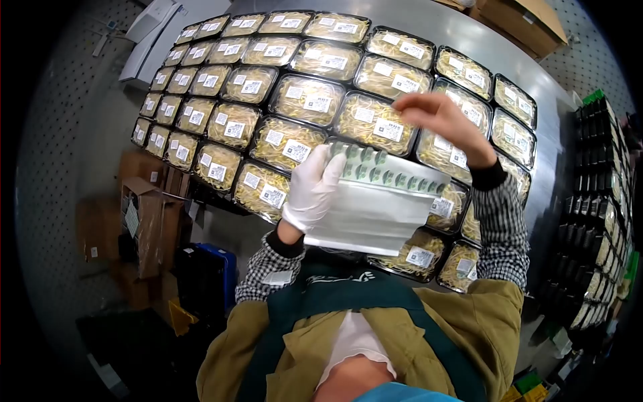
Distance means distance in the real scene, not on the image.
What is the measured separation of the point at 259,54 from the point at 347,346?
0.70m

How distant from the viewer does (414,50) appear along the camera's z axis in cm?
39.9

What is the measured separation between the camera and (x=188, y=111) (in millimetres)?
508

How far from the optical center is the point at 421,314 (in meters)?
0.25

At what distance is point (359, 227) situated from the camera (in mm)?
371

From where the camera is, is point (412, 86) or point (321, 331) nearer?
point (321, 331)

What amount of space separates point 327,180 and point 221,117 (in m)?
0.44

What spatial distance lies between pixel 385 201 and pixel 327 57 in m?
0.40

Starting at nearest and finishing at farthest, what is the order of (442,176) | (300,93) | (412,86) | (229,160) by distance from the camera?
(442,176)
(412,86)
(300,93)
(229,160)

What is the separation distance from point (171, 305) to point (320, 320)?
2.15m

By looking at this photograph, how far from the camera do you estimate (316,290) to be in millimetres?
333

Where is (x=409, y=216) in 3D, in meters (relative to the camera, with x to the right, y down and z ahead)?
(0.136, 0.022, 0.347)

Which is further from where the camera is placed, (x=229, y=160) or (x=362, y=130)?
(x=229, y=160)

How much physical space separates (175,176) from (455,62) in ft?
7.18

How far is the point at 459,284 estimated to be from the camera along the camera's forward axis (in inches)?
16.65

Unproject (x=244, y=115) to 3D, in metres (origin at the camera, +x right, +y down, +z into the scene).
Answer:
(-0.235, -0.237, 0.483)

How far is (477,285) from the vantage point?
243 mm

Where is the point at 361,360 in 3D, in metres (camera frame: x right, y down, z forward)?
(0.031, 0.166, 0.172)

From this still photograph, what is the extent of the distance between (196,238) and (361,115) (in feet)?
6.22

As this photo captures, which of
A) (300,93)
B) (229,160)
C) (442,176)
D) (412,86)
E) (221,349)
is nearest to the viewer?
(221,349)

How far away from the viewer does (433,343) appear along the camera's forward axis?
0.19 m

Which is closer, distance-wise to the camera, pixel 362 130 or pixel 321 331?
pixel 321 331

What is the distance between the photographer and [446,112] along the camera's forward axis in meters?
0.23
